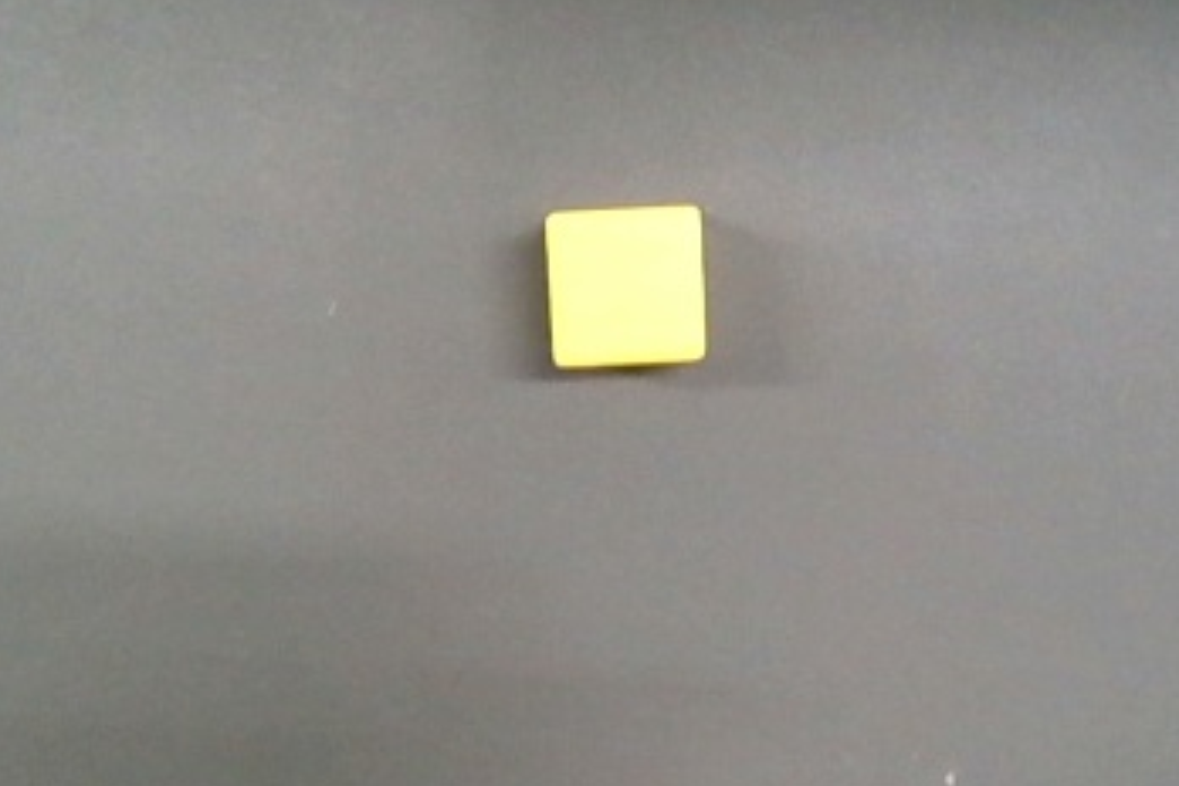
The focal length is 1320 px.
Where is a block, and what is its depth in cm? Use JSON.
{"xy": [628, 289], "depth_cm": 42.5}
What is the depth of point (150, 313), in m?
0.476
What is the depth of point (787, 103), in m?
0.460
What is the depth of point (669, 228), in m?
0.421
